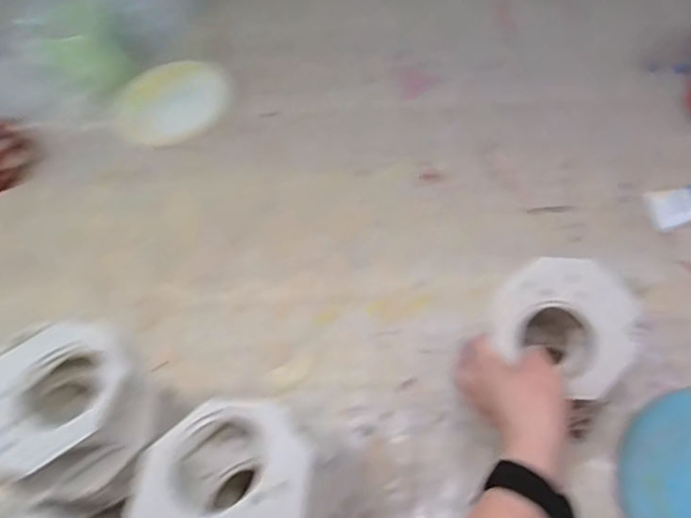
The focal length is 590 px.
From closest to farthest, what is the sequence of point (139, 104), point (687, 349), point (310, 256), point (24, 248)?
point (687, 349) → point (310, 256) → point (24, 248) → point (139, 104)

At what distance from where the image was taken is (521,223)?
707mm

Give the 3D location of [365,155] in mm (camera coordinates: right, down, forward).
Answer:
(31, -144, 827)

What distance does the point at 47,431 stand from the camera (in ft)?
1.640

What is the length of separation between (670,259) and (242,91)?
636mm

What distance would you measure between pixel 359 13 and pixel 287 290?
51.9 centimetres

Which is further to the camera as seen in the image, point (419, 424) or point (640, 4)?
point (640, 4)

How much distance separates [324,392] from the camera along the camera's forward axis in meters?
0.651

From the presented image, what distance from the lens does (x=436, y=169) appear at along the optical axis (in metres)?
0.788

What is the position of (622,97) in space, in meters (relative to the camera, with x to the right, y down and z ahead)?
(0.413, -0.244, 0.820)

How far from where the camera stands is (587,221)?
68.0 centimetres

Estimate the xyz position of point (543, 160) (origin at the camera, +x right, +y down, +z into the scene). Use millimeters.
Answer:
(265, -132, 757)

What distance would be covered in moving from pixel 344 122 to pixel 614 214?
1.306 ft

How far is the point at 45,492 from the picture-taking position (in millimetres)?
510

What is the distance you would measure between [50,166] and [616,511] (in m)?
0.840

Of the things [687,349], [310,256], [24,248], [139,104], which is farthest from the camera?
[139,104]

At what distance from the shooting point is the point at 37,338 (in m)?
0.543

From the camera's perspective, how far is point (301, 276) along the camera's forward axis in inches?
29.41

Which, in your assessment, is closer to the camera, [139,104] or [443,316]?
[443,316]

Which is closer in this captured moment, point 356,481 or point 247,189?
point 356,481

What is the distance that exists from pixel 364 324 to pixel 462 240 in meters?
0.155

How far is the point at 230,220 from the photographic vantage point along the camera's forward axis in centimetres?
80.9

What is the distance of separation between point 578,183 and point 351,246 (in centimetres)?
30.1
